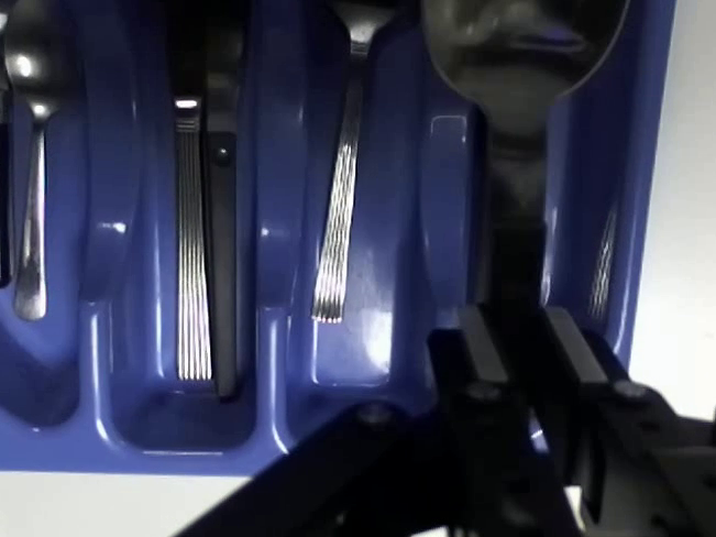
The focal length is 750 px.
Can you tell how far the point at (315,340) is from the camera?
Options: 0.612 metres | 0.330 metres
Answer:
0.330 metres
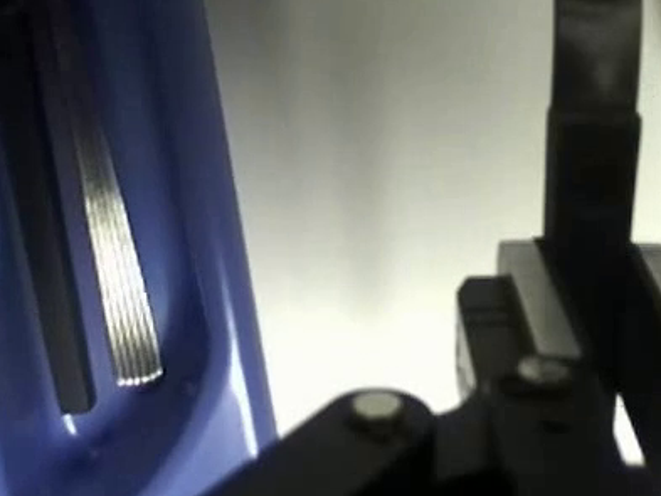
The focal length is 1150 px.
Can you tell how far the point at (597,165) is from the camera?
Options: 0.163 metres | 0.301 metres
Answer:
0.163 metres
